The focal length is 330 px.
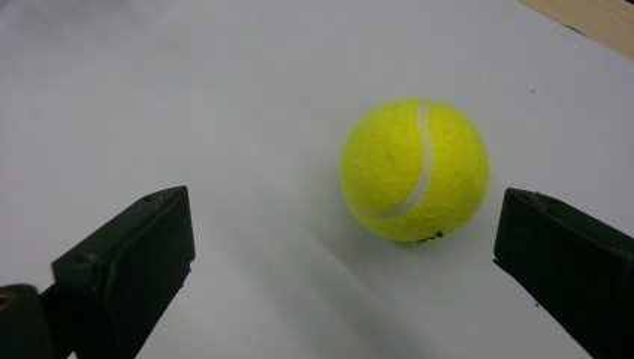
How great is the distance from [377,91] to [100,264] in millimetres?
191

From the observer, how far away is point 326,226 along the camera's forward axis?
180mm

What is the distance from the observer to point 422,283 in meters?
0.169

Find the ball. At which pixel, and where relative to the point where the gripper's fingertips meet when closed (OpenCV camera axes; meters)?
(414,171), offset (0.029, -0.010, 0.012)

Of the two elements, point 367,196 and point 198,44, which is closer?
point 367,196

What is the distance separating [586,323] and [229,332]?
0.471 ft

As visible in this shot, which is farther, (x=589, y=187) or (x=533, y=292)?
(x=589, y=187)

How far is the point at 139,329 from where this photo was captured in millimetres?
65

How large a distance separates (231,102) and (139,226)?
0.510ft

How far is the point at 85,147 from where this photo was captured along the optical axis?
19.8cm

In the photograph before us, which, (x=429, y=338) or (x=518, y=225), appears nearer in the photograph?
(x=518, y=225)

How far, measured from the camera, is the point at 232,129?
0.203 m

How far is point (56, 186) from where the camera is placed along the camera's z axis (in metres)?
0.188

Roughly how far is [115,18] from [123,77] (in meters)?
0.056

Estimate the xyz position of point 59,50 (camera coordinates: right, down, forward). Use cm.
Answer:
(-18.1, -9.1, 22.6)

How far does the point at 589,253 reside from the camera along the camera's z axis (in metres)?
0.065

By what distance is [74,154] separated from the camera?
0.643ft

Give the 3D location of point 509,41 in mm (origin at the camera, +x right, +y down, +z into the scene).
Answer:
(138, -99, 231)
